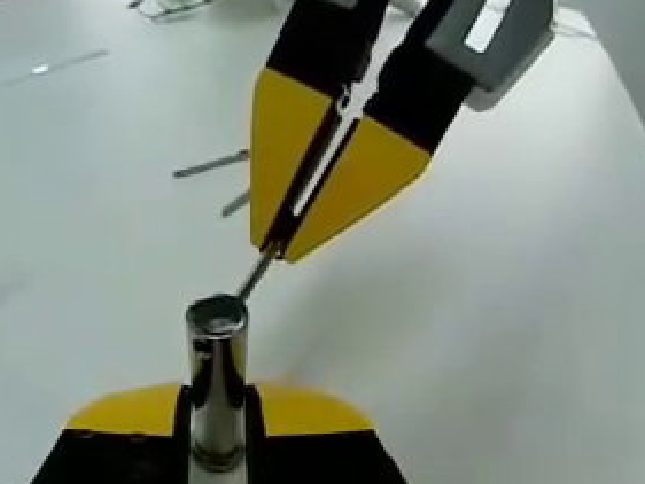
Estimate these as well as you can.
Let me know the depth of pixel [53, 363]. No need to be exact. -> 15 cm
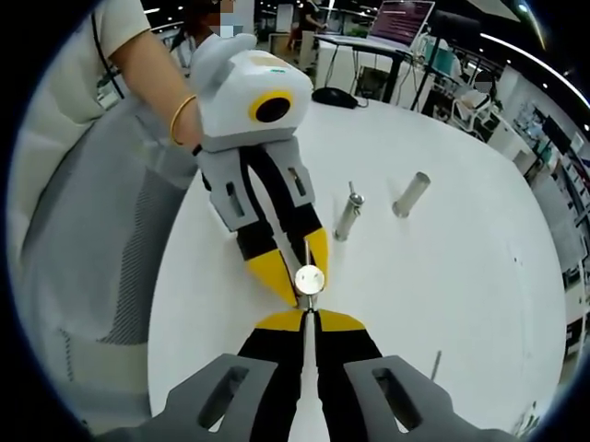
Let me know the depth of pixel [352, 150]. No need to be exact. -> 30 cm
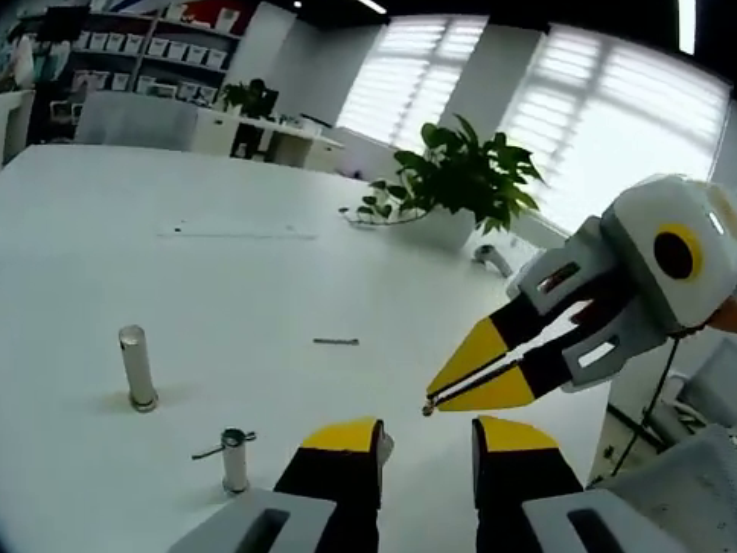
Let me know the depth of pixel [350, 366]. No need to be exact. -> 32 cm
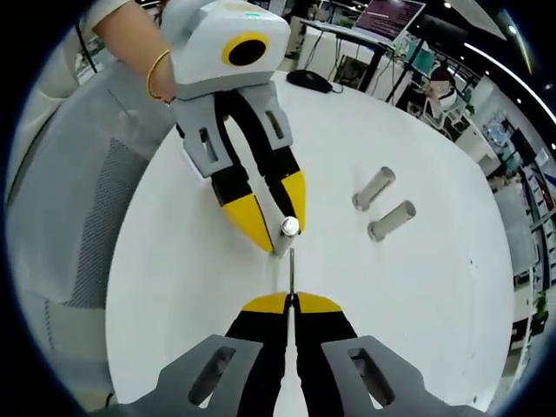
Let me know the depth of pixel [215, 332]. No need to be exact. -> 13 cm
